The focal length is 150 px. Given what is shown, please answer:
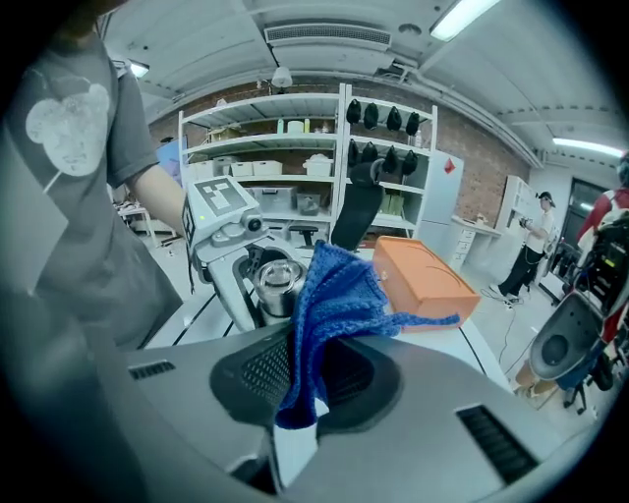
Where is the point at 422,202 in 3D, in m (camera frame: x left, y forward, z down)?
(-1.222, 1.420, -0.539)

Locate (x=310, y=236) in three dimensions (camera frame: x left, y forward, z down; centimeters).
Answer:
(3.0, 125.6, -12.2)

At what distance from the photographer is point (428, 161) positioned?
48.10 inches

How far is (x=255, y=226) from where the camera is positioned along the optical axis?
184mm

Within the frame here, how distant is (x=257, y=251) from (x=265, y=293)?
0.100 m

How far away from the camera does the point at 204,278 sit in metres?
0.167

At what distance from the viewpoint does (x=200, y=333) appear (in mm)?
191

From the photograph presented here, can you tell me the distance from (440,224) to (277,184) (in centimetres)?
222.5

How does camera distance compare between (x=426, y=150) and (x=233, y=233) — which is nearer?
(x=233, y=233)

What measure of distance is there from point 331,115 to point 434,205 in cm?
173.1

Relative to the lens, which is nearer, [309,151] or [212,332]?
[212,332]

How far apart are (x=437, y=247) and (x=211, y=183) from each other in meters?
2.427

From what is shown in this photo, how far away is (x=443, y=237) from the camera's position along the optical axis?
1652 millimetres

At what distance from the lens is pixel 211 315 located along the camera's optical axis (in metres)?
0.225

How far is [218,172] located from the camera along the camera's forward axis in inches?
57.44

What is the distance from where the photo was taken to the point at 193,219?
129mm

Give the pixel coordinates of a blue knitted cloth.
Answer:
[330, 309]

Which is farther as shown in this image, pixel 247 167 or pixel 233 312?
pixel 247 167
